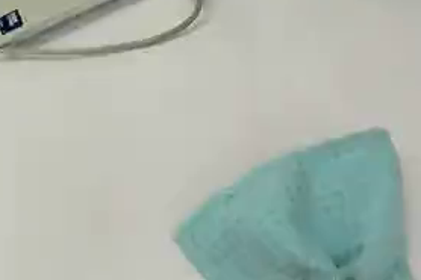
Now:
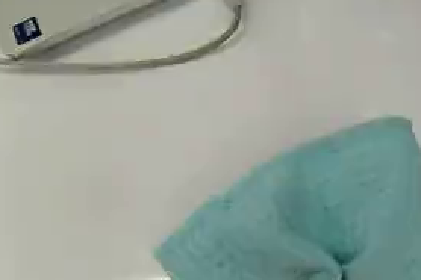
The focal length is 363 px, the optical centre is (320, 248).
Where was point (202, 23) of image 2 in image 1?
[169, 12]
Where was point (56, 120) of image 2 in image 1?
[36, 99]
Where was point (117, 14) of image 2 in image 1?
[91, 5]
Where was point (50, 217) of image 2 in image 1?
[30, 183]
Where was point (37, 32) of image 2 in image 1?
[19, 23]
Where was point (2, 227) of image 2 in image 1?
out of view
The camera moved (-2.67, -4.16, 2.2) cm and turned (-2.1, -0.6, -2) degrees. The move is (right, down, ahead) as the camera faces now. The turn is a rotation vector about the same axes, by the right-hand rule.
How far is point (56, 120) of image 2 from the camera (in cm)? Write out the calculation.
In image 1: (36, 99)
Lens distortion: too large to triangulate
Estimated depth ≈ 24.3 cm
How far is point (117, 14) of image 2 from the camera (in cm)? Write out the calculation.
In image 1: (91, 5)
Lens distortion: too large to triangulate
Estimated depth ≈ 25.2 cm
